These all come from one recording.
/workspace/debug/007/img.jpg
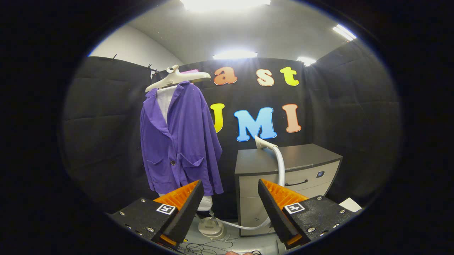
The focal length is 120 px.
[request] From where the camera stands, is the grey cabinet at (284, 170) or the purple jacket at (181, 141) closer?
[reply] grey cabinet
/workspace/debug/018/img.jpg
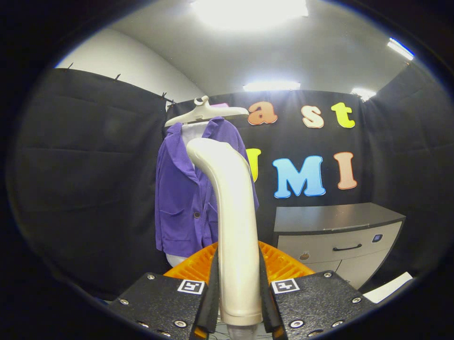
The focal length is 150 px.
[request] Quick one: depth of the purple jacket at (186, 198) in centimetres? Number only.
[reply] 51.7
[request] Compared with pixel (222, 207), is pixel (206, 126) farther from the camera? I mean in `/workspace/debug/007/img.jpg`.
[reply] no
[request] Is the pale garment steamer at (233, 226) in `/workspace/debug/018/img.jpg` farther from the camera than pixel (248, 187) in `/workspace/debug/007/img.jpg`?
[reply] no
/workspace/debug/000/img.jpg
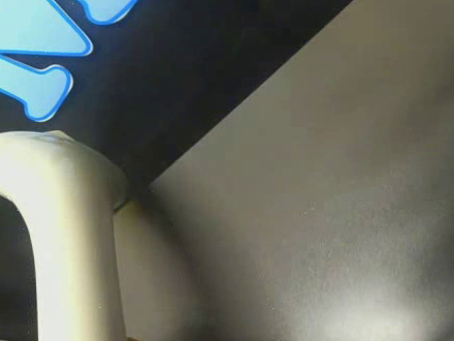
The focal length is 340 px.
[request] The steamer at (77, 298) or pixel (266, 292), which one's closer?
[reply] steamer at (77, 298)
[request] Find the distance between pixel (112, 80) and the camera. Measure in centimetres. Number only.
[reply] 44.8
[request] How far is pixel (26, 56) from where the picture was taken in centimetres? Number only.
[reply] 37.7
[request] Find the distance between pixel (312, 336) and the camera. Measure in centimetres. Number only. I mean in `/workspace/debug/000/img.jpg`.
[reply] 12.7
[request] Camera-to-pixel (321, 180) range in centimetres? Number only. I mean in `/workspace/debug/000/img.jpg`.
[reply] 15.8
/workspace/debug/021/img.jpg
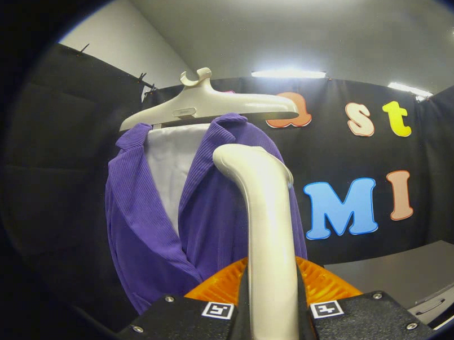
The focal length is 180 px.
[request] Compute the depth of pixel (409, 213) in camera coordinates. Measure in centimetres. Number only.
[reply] 55.7
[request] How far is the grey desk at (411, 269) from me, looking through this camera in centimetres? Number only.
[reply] 22.6
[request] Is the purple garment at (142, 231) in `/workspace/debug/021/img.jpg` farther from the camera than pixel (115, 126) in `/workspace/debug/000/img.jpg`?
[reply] no
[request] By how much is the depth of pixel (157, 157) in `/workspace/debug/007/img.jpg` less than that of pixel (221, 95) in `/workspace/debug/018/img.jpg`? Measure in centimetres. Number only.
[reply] 69.4
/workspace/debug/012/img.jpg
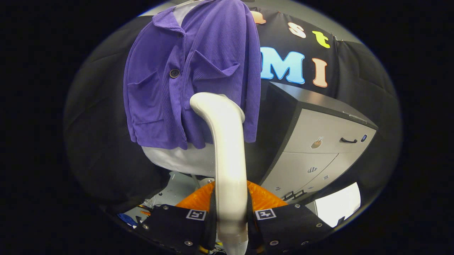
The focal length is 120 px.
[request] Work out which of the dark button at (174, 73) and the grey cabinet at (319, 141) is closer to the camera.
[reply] dark button
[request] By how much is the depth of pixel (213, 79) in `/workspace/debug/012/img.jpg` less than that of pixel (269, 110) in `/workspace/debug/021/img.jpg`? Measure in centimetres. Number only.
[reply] 9.9
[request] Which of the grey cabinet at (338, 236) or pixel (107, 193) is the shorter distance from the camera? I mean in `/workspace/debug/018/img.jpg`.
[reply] grey cabinet at (338, 236)
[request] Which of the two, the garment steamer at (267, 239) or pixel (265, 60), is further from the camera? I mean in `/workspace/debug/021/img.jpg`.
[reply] pixel (265, 60)
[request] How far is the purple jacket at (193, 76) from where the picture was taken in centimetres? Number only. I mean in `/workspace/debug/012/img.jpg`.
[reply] 18.8
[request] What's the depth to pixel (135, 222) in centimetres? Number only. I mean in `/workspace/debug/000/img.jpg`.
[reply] 22.7
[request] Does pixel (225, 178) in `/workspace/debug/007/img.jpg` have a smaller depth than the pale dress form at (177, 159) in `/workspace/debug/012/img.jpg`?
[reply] no
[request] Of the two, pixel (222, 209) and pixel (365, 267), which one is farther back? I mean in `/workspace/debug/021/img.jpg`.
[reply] pixel (365, 267)
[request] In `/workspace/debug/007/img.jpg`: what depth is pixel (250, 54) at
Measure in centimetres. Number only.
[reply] 239.8
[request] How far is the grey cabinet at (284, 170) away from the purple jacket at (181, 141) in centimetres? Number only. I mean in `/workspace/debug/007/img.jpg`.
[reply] 40.2
